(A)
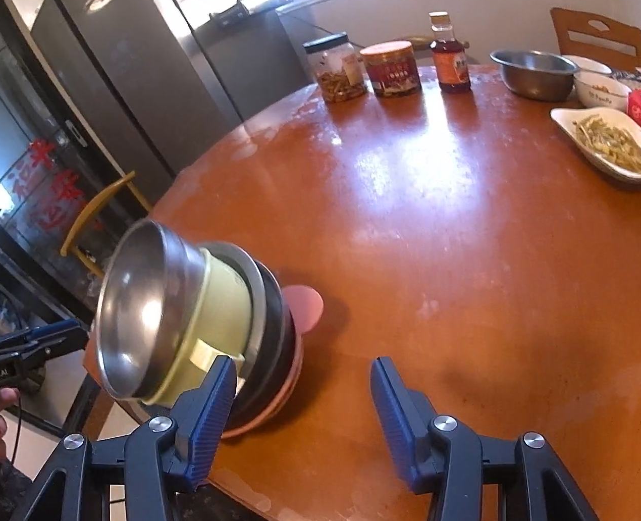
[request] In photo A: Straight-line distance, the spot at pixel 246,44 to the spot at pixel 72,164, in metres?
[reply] about 1.165 metres
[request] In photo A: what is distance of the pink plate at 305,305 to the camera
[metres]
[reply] about 0.224 metres
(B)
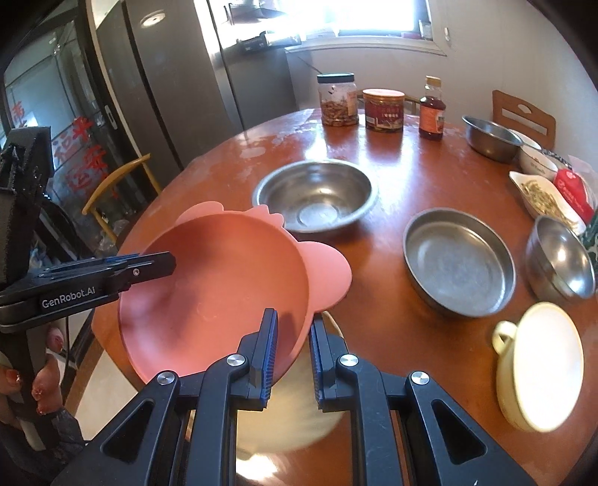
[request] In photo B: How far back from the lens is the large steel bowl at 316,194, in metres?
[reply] about 0.310 metres
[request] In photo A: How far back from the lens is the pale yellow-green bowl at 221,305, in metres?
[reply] about 0.170 metres
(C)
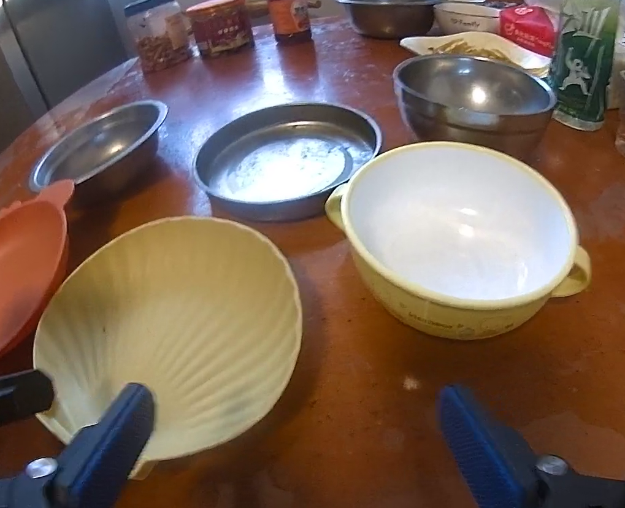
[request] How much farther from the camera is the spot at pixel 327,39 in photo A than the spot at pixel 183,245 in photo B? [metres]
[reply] 0.325 metres
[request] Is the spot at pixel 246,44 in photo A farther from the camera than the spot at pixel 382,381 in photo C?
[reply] yes
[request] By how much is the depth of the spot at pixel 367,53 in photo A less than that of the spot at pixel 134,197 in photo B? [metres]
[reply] 0.971 metres
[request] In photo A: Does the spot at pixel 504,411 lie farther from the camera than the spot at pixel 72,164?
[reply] no
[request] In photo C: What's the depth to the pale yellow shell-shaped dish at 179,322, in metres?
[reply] about 0.193 metres
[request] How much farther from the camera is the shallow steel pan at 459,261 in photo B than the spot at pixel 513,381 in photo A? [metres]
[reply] 0.042 metres
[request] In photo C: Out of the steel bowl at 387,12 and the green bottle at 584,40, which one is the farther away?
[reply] the steel bowl
